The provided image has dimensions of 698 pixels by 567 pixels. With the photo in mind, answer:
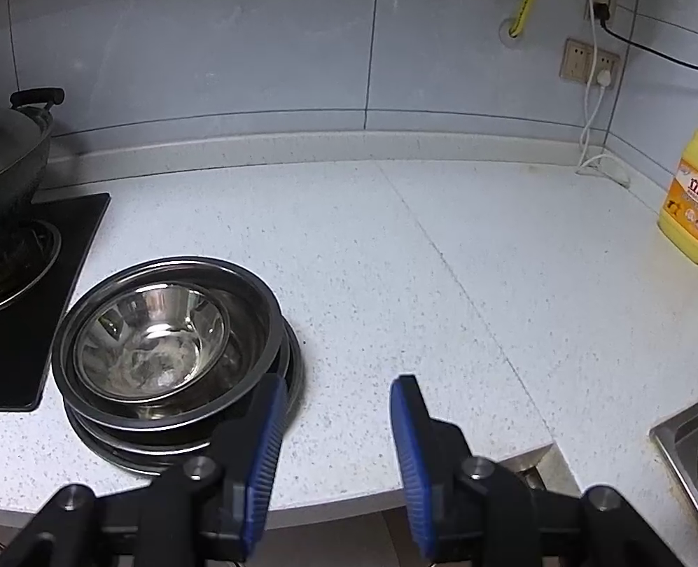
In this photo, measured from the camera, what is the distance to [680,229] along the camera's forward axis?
58.7 cm

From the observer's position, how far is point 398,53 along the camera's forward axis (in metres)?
0.628

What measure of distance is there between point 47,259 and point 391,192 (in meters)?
0.488

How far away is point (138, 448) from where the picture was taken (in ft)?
0.798

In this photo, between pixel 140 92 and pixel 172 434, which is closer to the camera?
pixel 172 434

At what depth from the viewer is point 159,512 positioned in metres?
0.064

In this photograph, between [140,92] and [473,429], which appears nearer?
[473,429]

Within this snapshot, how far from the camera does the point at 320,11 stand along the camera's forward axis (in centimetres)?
55.7

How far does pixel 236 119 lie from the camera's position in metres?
0.636

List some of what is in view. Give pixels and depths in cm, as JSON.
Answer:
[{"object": "small bowl", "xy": [149, 338], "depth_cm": 33.5}]

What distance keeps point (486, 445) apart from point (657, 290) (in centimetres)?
39.3

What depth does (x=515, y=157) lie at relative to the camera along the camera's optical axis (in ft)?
2.584

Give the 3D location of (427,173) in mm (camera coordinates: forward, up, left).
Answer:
(701, 183, -132)

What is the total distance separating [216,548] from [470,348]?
0.362m

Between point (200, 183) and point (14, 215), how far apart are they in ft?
0.989

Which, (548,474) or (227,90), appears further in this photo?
(227,90)

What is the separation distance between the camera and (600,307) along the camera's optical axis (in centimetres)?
46.2

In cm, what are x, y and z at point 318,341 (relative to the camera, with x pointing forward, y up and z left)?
(39.1, -5.3, 2.7)
